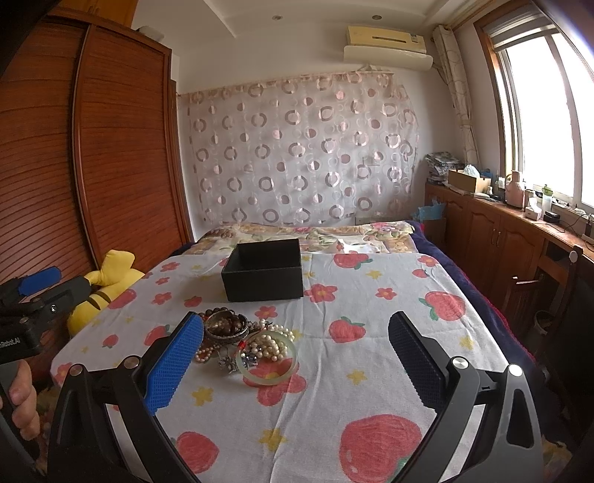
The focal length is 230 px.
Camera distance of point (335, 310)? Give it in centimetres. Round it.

Roughly 33cm

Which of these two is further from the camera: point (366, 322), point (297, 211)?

Point (297, 211)

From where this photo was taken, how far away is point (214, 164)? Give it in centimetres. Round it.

Roughly 210cm

